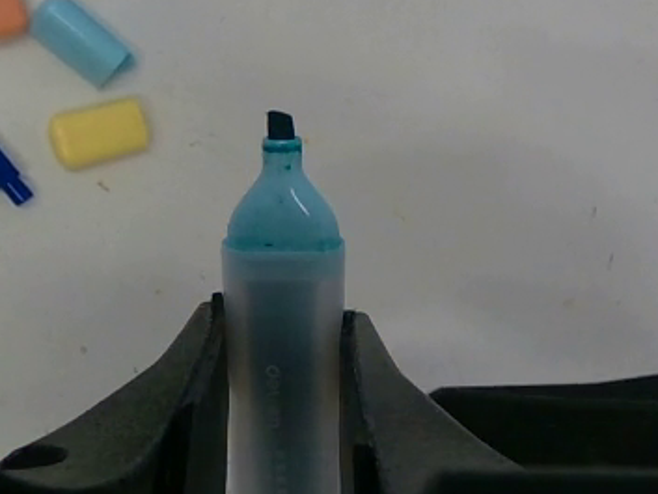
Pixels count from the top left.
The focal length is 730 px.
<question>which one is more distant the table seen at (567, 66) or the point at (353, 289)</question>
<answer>The table seen at (567, 66)</answer>
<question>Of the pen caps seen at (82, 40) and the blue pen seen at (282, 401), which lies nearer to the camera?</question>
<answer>The blue pen</answer>
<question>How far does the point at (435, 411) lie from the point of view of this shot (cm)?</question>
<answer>9.5 cm</answer>
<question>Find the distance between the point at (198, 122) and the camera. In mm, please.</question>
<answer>358 mm</answer>
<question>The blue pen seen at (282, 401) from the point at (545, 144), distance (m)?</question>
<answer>0.404 m</answer>
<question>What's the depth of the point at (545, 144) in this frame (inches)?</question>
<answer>18.3 in</answer>
